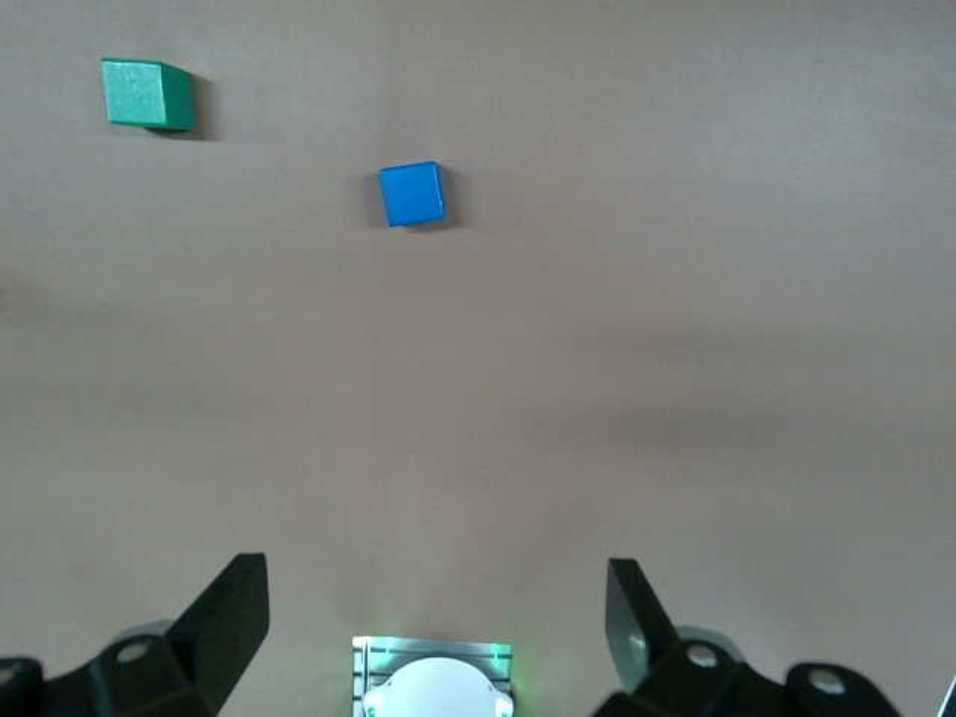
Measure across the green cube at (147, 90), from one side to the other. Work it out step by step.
True span ≈ 5.0 cm
Edges: (145, 125), (149, 61)
Span in pixels = √((149 - 145)² + (125 - 61)²) = 64 px
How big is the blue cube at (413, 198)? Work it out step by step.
True span ≈ 5.0 cm
Edges: (408, 164), (417, 223)
Span in pixels = √((417 - 408)² + (223 - 164)²) = 60 px
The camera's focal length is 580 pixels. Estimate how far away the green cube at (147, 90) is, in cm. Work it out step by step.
Distance from the camera = focal length × true span / span in pixels = 580 × 5.0 / 64 = 45.3 cm
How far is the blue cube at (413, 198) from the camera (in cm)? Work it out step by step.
Distance from the camera = focal length × true span / span in pixels = 580 × 5.0 / 60 = 48.3 cm
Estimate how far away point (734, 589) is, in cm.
68.3
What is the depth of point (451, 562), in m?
0.668
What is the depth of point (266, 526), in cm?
65.1
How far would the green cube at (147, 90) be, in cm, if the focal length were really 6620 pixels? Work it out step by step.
Distance from the camera = focal length × true span / span in pixels = 6620 × 5.0 / 64 = 517.2 cm
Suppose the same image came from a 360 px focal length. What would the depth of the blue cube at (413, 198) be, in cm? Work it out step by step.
Distance from the camera = focal length × true span / span in pixels = 360 × 5.0 / 60 = 30.0 cm
